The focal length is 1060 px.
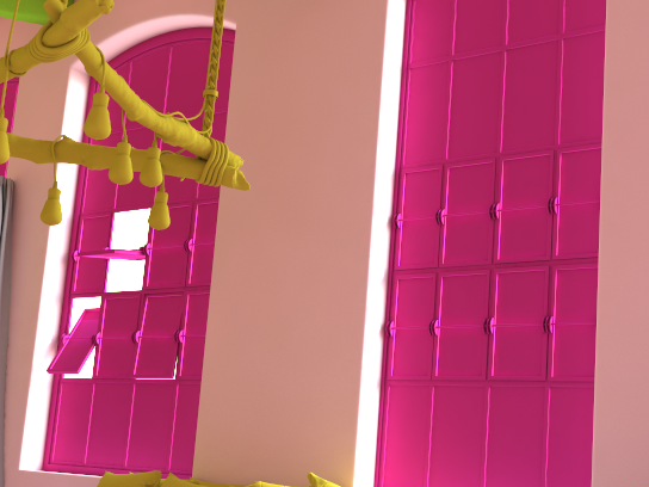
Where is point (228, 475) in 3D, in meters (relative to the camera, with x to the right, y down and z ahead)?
(-0.53, 1.29, 5.81)

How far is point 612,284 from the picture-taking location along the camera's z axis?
4.86 m

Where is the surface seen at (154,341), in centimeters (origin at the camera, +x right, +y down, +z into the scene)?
(-108, 62, 664)

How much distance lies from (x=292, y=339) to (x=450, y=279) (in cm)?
92

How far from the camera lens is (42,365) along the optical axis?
7.01m

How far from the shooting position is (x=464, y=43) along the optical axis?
5.88 m

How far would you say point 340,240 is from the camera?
18.9ft

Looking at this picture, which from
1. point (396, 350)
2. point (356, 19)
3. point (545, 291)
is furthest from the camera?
point (356, 19)

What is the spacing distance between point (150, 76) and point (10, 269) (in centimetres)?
166

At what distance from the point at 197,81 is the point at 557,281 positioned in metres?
2.91

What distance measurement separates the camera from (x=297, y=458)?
558 centimetres

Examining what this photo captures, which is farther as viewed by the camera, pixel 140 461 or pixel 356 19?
pixel 140 461

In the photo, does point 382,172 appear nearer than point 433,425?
No

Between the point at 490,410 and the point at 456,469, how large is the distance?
348 millimetres

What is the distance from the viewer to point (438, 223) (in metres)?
5.69

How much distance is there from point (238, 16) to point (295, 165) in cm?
116

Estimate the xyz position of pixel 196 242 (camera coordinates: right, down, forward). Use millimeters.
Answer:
(-811, -4, 6654)

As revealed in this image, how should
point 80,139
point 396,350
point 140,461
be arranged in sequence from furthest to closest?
point 80,139 → point 140,461 → point 396,350

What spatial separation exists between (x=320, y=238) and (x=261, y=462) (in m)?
1.27

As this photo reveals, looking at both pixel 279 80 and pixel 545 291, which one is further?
pixel 279 80

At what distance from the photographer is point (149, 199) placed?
275 inches

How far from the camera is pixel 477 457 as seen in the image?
525 cm

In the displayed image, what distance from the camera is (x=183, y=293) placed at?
6.62 metres
